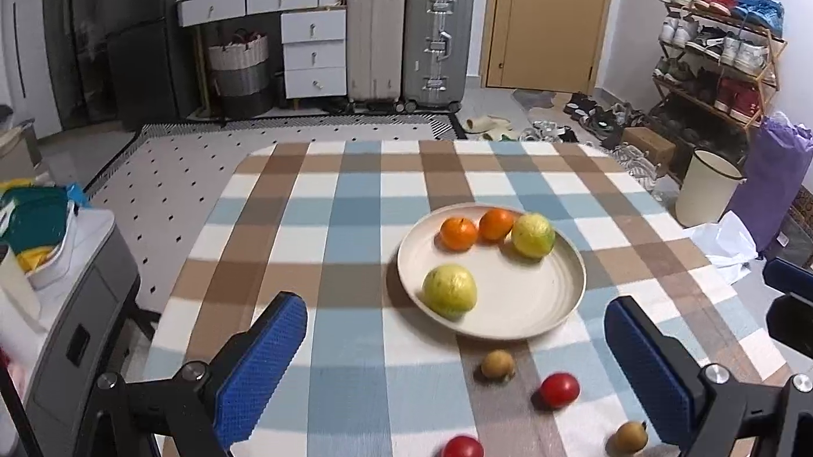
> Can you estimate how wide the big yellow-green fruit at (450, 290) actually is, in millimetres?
Best guess: 50 mm.
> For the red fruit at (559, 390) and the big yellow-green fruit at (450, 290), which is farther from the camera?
The big yellow-green fruit sits farther back.
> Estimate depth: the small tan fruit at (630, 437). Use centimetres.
The camera is 21.1 cm from the small tan fruit at (630, 437).
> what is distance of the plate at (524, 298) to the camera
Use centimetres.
36.2 cm, roughly.
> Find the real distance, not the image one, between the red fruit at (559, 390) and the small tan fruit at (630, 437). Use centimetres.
That's roughly 7.8 cm.
